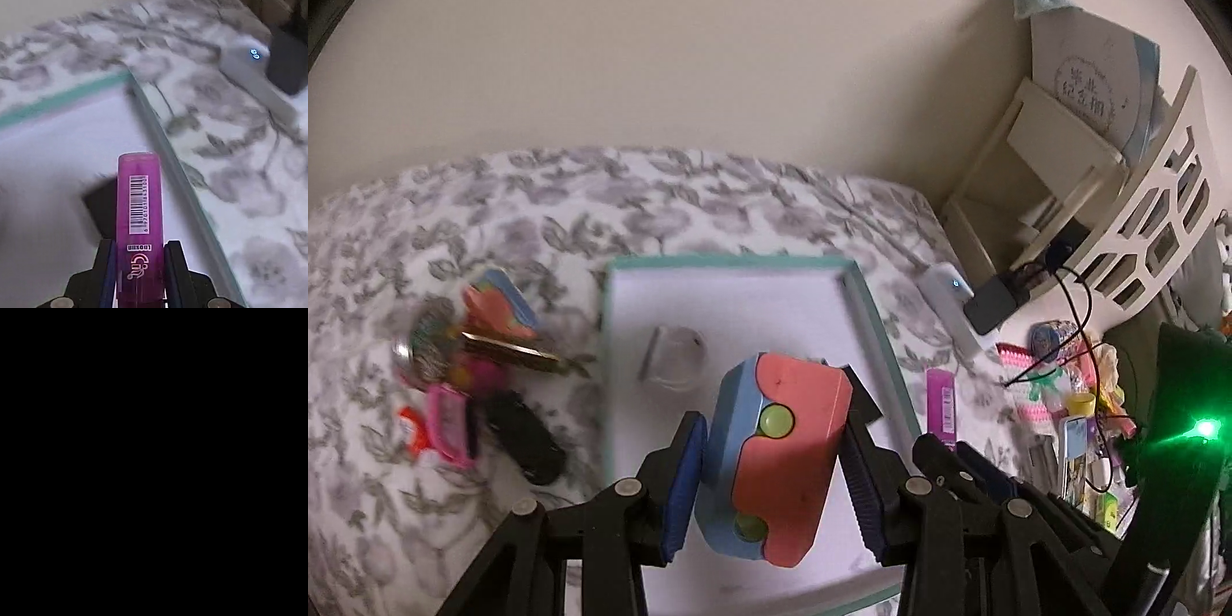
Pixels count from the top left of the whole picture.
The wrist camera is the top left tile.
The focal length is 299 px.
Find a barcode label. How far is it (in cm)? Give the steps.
Position in the image: (139, 216)
Edges: (138, 175), (139, 233)
Size in the image = sqrt((139 - 138)^2 + (233 - 175)^2) = 58 px
Physical size ≈ 2.6 cm
Depth = focal length * physical size / size in the image = 299 * 2.6 / 58 = 13.4 cm
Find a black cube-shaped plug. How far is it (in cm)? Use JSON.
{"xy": [99, 207], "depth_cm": 22.0}
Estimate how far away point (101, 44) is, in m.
0.37
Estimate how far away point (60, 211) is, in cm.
25.4
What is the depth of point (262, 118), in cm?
28.2
